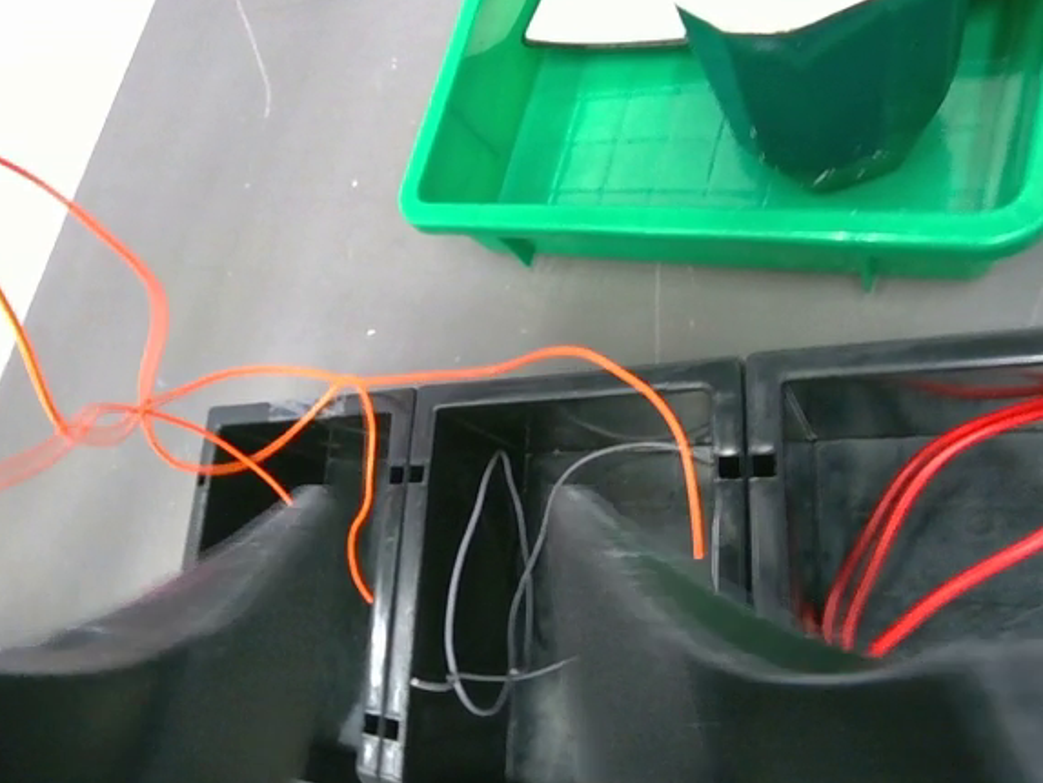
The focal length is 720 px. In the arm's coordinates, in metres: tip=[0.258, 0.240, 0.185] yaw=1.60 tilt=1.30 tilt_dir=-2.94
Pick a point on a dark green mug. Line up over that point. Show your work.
Dark green mug: pixel (825, 71)
Spot straight below the gripper: (669, 590)
Gap right in the image ≈ 0.091 m
Gap up in the image ≈ 0.134 m
Image right, in the arm's axes = (cos(yaw), sin(yaw)) = (cos(1.60), sin(1.60)) = (-0.029, 1.000)
Image up, in the arm's axes = (-sin(yaw), cos(yaw)) = (-1.000, -0.029)
Move = gap right × image right + gap up × image up = 0.091 × (-0.029, 1.000) + 0.134 × (-1.000, -0.029) = (-0.137, 0.087) m
New position = tip + move = (0.258, 0.240) + (-0.137, 0.087) = (0.121, 0.327) m
Distance to move = √((-0.137)² + 0.087²) = 0.162 m
Lined up before the move (within 0.02 m)? 0.162 ≥ 0.02, so no
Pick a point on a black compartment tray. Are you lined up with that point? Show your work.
Black compartment tray: pixel (401, 419)
Spot straight below the gripper: (669, 590)
Gap right in the image ≈ -0.075 m
Gap up in the image ≈ 0.061 m
Image right, in the arm's axes = (cos(yaw), sin(yaw)) = (cos(1.60), sin(1.60)) = (-0.029, 1.000)
Image up, in the arm's axes = (-sin(yaw), cos(yaw)) = (-1.000, -0.029)
Move = gap right × image right + gap up × image up = -0.075 × (-0.029, 1.000) + 0.061 × (-1.000, -0.029) = (-0.059, -0.077) m
New position = tip + move = (0.258, 0.240) + (-0.059, -0.077) = (0.199, 0.163) m
Distance to move = √((-0.059)² + (-0.077)²) = 0.097 m
Lined up (within 0.02 m)? 0.097 ≥ 0.02, so no
